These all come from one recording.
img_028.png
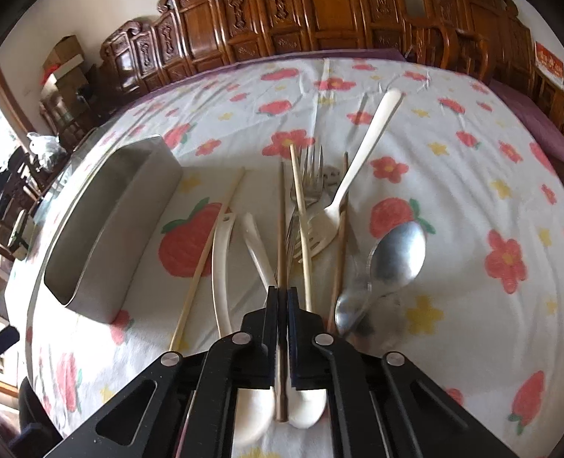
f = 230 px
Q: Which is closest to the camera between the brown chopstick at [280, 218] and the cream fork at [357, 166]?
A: The cream fork
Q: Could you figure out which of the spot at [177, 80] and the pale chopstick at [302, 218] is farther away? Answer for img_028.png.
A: The spot at [177, 80]
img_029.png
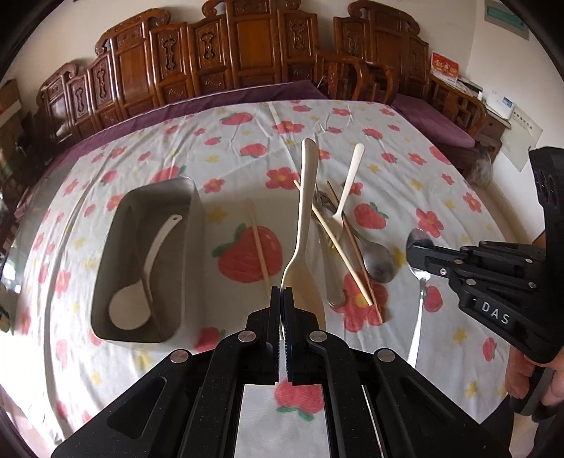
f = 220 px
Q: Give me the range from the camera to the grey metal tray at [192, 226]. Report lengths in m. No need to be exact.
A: 0.23 metres
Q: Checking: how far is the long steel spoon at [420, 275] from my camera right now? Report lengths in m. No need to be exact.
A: 0.15 metres
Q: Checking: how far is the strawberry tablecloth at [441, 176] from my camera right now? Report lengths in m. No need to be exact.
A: 0.35 metres
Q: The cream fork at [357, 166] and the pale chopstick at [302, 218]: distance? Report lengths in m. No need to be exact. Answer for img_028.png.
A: 0.06 metres
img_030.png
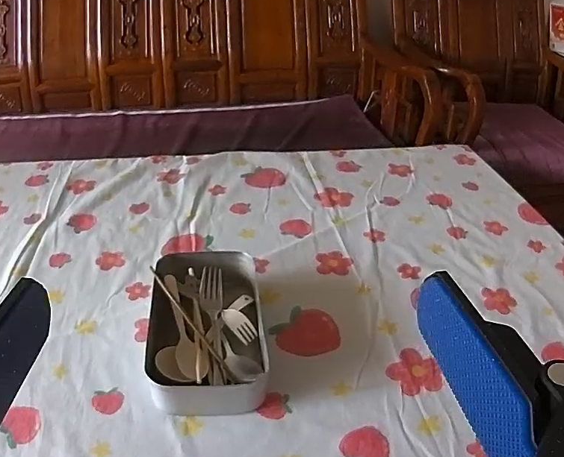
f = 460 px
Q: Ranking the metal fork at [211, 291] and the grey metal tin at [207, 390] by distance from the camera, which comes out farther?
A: The metal fork
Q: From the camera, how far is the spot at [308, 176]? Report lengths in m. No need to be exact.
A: 0.87 metres
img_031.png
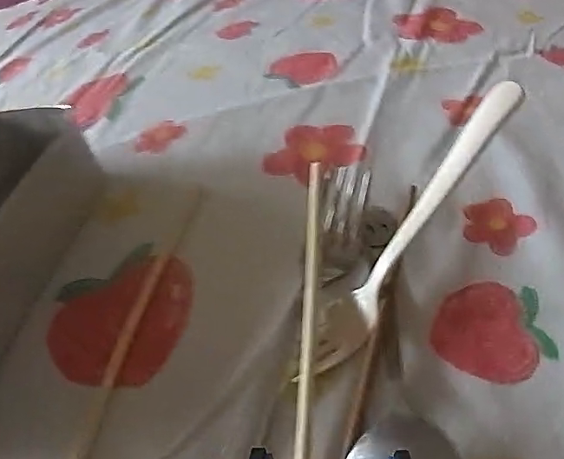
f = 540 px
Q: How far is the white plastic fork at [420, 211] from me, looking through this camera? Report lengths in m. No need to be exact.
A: 0.20 metres
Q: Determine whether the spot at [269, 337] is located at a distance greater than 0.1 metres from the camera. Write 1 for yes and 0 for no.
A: 1
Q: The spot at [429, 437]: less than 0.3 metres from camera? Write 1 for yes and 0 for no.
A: 1
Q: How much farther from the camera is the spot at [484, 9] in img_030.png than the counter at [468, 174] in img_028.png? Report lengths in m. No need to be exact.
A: 1.31 metres
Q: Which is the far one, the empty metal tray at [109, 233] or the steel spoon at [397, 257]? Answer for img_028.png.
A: The empty metal tray
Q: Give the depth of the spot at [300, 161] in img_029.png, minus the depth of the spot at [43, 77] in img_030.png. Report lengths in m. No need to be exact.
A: -1.01 metres
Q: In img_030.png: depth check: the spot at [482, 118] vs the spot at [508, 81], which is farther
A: The spot at [508, 81]
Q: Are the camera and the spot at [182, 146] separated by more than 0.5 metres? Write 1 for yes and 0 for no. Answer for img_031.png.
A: 0
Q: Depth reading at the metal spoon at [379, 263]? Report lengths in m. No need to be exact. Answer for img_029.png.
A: 0.24 metres
